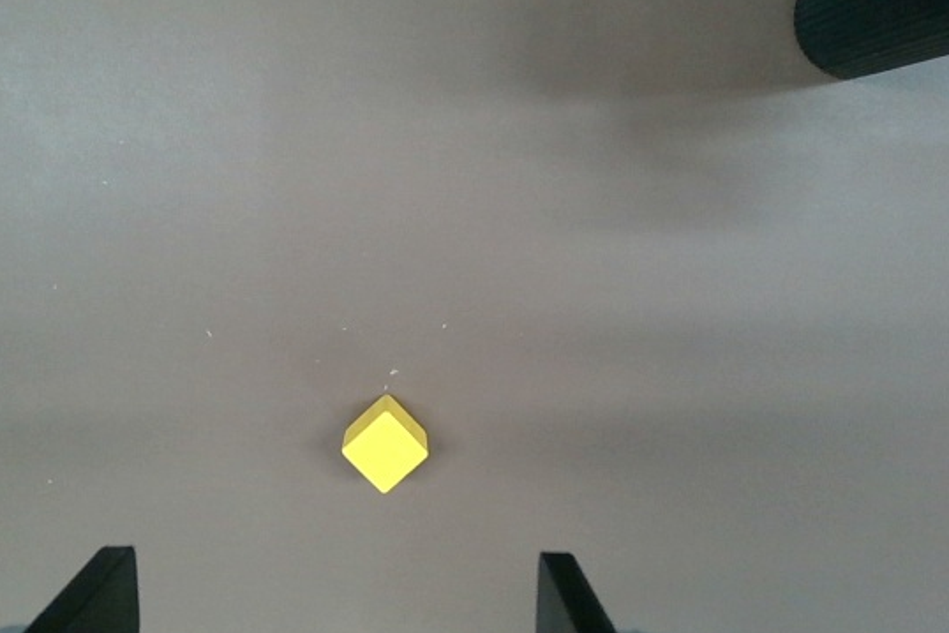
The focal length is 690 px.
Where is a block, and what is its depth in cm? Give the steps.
Position in the image: (387, 445)
Opposite edges: (358, 471), (412, 418)
Apparent size = √((412 - 358)² + (471 - 418)²) = 76 px
True size ≈ 6.0 cm
Distance from the camera = focal length · true size / apparent size = 690 · 6.0 / 76 = 54.5 cm
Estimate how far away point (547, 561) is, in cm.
14.5
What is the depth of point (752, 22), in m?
0.515
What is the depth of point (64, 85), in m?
0.529
